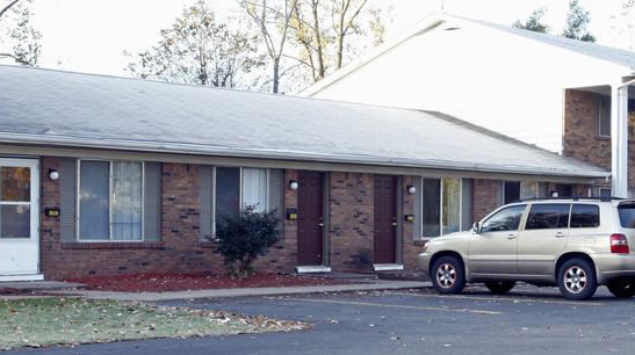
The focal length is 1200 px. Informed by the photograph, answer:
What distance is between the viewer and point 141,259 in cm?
2331

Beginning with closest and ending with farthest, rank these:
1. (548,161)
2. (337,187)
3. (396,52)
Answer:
(337,187)
(548,161)
(396,52)

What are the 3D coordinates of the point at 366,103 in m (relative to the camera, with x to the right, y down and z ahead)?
(1.55, -2.34, 37.96)

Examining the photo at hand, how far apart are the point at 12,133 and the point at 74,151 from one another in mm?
1597

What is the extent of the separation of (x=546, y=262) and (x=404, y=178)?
899cm

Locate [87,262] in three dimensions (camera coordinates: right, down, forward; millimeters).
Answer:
(-4284, 1586, 22488)

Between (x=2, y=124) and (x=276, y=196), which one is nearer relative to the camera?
(x=2, y=124)

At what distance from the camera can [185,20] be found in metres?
48.6

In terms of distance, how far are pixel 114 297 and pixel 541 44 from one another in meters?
19.9

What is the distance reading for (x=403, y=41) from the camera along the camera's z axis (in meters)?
39.1

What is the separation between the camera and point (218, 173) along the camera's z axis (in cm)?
2500

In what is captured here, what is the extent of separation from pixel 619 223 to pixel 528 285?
180 inches

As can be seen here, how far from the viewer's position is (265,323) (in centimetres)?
1545

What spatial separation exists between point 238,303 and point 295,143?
27.4 feet

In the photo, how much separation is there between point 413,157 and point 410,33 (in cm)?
1092

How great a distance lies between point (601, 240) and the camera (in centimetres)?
1984

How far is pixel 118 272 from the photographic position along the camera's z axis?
75.4ft

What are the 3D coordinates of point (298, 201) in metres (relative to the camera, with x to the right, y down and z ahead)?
(-0.41, 0.52, 26.61)

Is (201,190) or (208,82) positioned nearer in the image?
(201,190)

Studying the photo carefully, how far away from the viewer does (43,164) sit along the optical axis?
21.9 meters

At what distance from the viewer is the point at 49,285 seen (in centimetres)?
2080

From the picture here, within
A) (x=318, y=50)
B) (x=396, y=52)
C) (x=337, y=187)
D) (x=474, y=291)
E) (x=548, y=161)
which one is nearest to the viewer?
(x=474, y=291)

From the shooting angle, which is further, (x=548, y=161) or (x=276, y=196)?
(x=548, y=161)
